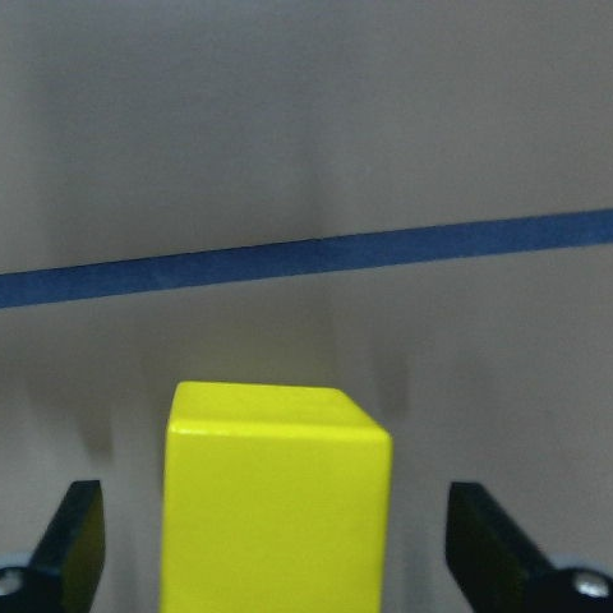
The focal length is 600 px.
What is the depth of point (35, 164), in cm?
17.7
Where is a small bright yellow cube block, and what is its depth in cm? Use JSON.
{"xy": [277, 469], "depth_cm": 13.8}
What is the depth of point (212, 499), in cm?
13.8
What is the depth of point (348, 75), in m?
0.18
